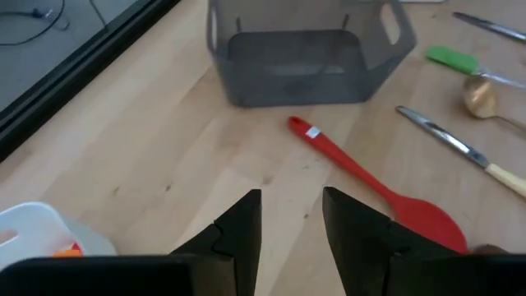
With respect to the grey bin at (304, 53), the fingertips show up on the left side of the frame.
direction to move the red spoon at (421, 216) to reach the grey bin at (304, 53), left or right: left
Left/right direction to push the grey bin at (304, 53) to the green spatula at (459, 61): right.
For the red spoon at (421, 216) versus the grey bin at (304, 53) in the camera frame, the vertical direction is down.
